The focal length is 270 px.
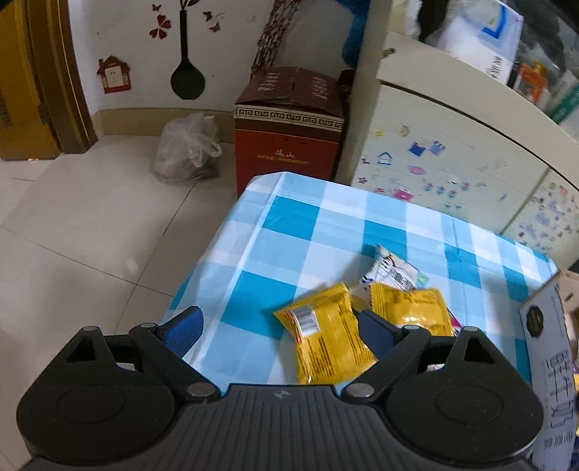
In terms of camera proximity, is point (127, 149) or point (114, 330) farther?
point (127, 149)

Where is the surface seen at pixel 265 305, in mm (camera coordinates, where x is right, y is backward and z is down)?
(-14, -232, 50)

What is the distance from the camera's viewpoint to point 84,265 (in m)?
0.534

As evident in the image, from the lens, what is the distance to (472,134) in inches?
9.01

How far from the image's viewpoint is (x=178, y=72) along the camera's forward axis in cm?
68.0

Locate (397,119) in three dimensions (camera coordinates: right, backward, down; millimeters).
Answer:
(126, -250, -140)

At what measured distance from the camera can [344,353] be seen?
189 millimetres

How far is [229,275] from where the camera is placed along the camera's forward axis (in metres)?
0.247

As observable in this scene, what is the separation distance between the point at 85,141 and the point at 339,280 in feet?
3.583

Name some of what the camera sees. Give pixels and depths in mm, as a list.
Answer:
- checked tablecloth (318, 217): 300 mm
- white packet (394, 268): 242 mm

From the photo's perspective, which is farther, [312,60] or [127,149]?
[127,149]

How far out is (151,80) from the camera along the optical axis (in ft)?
2.323

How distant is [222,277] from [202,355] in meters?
0.076

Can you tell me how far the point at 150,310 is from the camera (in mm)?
494

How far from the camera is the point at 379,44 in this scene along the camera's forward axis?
0.717ft

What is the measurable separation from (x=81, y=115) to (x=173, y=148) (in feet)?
1.815

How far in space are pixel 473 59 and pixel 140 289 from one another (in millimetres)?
676

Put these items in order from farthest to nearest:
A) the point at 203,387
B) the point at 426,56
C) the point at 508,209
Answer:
the point at 508,209
the point at 426,56
the point at 203,387
